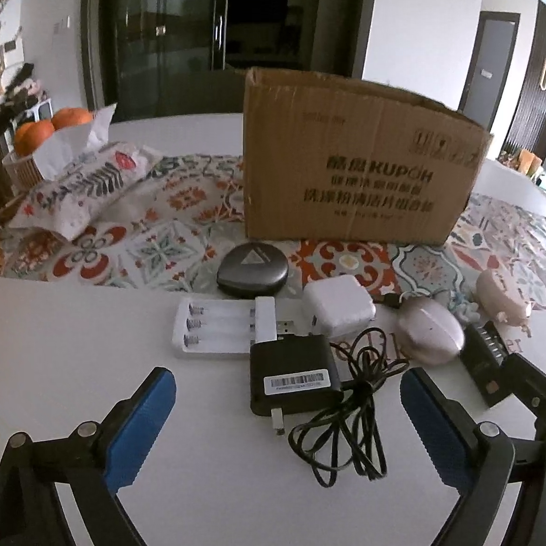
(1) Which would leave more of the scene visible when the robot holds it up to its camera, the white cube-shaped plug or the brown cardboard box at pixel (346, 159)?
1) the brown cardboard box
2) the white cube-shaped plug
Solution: 2
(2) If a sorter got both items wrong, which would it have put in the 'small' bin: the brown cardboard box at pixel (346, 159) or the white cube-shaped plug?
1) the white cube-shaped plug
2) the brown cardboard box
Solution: 2
